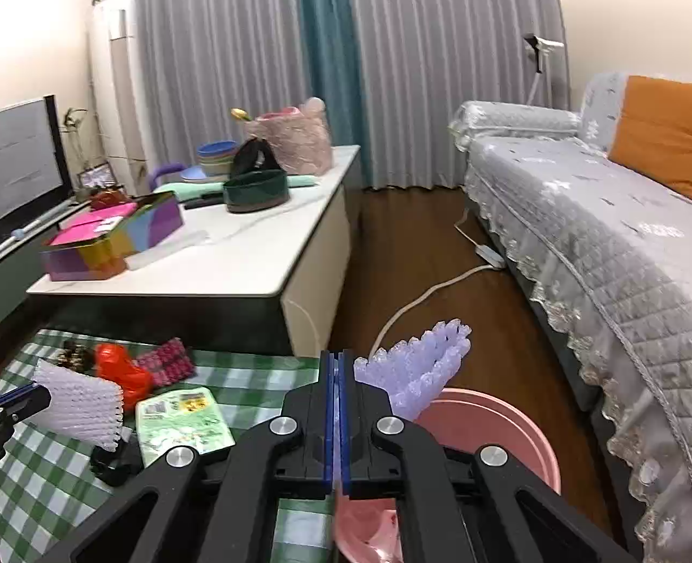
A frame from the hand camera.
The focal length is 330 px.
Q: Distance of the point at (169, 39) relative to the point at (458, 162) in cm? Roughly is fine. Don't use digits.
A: two hundred twenty-three centimetres
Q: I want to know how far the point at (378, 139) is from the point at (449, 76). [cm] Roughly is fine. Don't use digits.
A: sixty-four centimetres
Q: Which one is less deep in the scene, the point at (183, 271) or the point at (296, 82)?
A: the point at (183, 271)
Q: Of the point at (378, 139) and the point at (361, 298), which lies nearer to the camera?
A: the point at (361, 298)
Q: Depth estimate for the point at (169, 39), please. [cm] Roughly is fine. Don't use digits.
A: one hundred sixty-five centimetres
